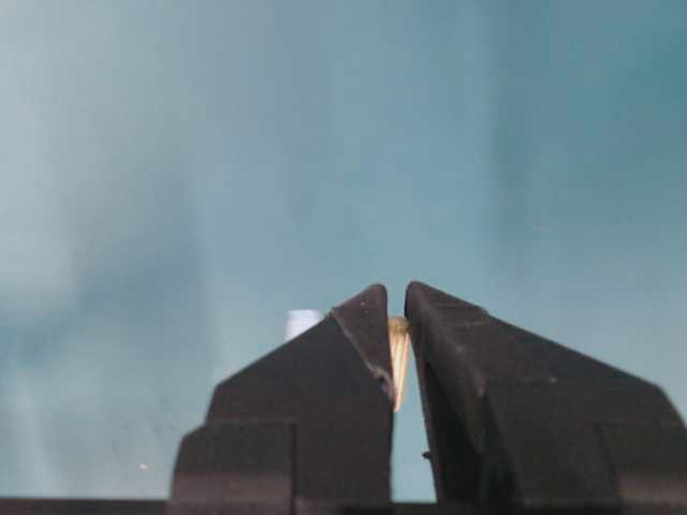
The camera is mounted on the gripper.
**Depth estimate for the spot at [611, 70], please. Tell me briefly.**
I'd say 20.5 cm.

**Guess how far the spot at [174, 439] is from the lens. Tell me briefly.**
About 24.6 cm from the camera.

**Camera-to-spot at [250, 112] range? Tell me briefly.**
About 21.6 cm.

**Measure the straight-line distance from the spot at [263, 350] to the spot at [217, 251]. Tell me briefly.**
They're about 3.7 cm apart.

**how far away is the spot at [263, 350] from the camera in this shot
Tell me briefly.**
The spot at [263, 350] sits about 23.5 cm away.

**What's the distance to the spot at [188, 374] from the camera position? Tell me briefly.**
Close to 23.9 cm.

